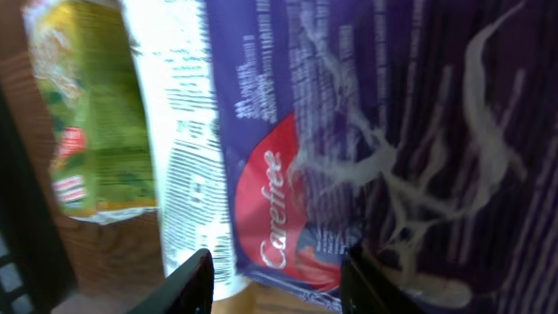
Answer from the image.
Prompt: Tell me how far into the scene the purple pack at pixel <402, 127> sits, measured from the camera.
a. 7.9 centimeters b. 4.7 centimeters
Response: a

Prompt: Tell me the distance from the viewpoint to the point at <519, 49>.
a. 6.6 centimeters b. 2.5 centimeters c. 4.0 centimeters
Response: a

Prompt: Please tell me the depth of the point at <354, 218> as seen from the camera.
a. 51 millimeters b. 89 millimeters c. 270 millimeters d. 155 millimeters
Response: b

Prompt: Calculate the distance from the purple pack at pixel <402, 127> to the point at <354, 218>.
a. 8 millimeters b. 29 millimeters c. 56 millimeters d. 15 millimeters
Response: b

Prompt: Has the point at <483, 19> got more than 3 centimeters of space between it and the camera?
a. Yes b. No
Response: a

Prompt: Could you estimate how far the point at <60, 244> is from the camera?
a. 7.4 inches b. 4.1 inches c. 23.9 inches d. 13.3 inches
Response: d

